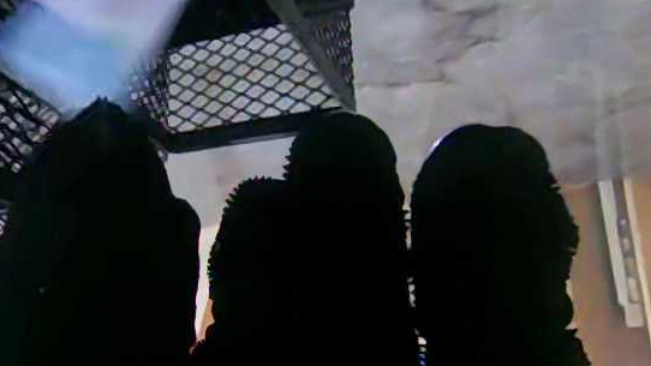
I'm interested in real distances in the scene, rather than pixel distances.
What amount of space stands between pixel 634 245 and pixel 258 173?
19.1cm

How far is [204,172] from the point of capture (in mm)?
324

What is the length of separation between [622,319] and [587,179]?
7.5 cm

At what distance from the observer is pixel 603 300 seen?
338 millimetres

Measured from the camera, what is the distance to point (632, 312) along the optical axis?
331 millimetres

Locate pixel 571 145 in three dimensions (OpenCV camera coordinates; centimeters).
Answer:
(10.6, -1.5, 30.8)

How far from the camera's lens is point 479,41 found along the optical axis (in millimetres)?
215

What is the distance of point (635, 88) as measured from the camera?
256 mm

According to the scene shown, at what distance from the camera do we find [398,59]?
0.224m

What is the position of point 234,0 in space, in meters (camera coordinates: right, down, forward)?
(-0.025, -0.049, 0.182)

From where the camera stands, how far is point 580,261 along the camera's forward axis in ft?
1.152

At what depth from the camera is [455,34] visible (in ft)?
0.693

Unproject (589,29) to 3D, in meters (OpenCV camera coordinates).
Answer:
(0.077, -0.045, 0.213)

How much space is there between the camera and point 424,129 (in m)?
0.284
